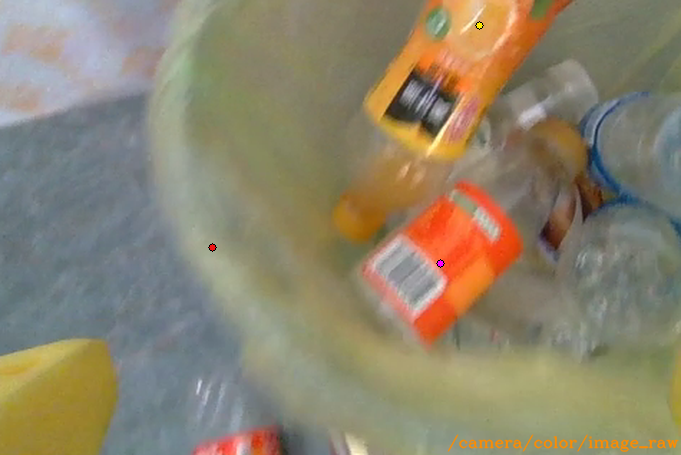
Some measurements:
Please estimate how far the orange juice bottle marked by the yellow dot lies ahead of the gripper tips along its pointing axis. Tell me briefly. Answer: Around 19.0 cm forward.
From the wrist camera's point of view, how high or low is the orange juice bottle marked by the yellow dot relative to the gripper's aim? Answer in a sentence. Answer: That's 1.4 cm up, gripper frame.
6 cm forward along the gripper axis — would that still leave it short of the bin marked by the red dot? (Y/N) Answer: Y.
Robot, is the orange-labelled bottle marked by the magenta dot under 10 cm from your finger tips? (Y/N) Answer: N.
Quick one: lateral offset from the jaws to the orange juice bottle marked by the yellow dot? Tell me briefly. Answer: Should be 4.0 cm right.
